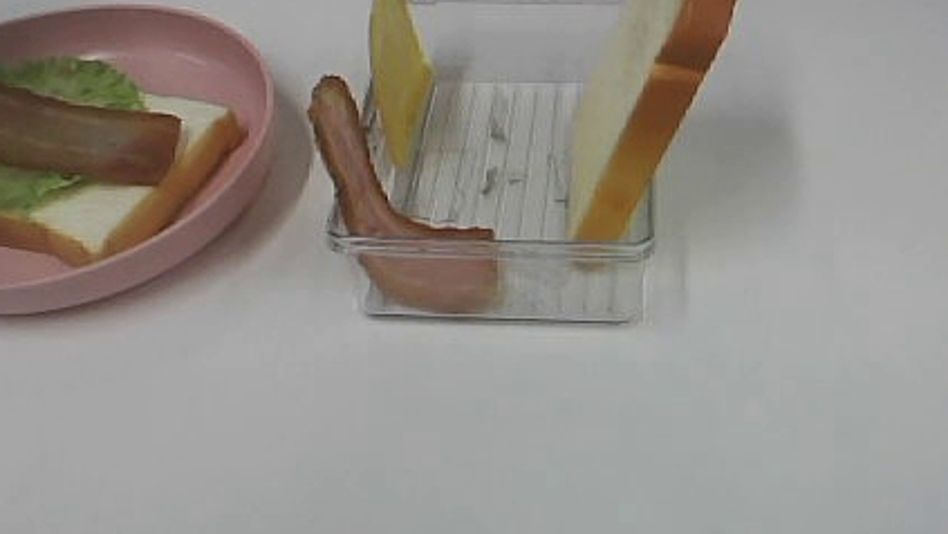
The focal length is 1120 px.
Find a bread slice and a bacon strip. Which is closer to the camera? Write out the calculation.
Bread slice: at (673, 19), depth ≈ 41.6 cm
Bacon strip: at (5, 124), depth ≈ 49.8 cm
Compare the depths: 41.6 < 49.8
Closer to the camera: bread slice
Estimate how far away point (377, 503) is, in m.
0.42
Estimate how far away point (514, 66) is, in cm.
58.3
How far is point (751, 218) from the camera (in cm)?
51.5
